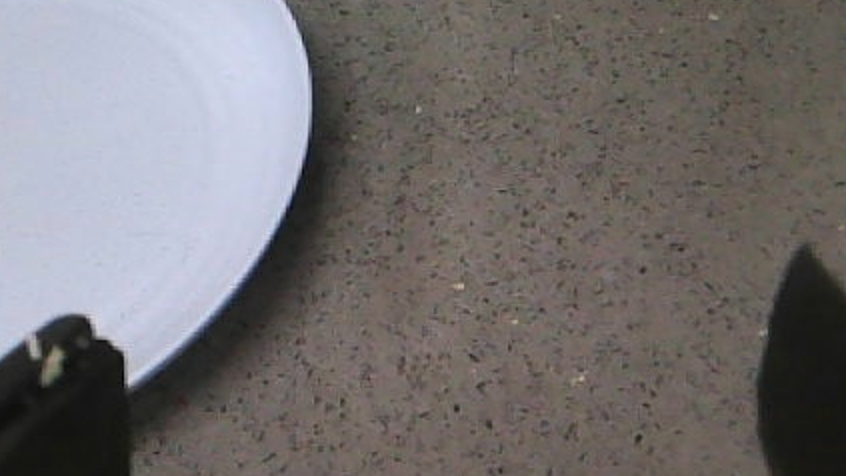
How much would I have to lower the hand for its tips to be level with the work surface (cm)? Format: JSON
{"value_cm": 16.3}

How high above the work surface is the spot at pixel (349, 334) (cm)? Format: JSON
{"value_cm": 0.0}

